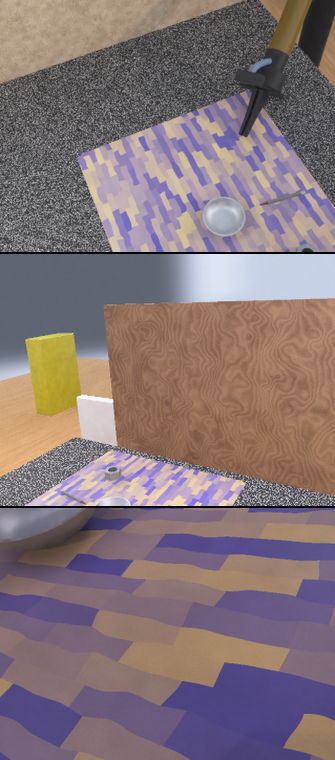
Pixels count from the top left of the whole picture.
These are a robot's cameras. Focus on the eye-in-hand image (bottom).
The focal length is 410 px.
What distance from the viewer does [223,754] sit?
127 mm

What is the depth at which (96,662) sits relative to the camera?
0.547ft

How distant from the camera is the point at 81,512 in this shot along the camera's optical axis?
0.741 ft

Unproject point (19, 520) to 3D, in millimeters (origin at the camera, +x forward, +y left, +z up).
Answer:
(271, 103, 79)

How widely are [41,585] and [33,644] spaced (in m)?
0.047

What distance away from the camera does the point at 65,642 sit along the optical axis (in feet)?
0.592

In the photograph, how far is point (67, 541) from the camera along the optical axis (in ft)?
0.812

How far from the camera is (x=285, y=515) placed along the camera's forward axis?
0.208m

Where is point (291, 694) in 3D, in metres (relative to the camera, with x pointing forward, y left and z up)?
(0.135, -0.039, -0.019)

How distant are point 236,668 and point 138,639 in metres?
0.044

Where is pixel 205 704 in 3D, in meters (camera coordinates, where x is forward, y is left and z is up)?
(0.140, -0.012, -0.023)

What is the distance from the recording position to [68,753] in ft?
0.458

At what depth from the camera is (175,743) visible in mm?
133

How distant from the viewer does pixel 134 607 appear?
0.186 m
